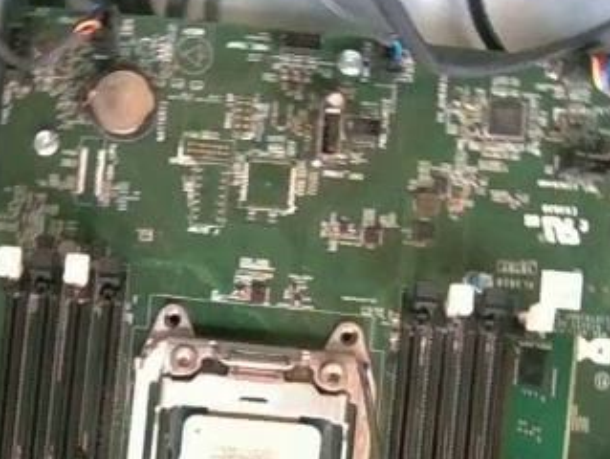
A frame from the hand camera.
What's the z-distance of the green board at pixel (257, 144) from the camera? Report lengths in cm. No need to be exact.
25 cm

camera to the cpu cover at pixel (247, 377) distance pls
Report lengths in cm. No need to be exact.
23 cm

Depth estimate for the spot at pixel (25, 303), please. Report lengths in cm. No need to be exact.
23 cm

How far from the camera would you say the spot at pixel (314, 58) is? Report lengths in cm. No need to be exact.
25 cm

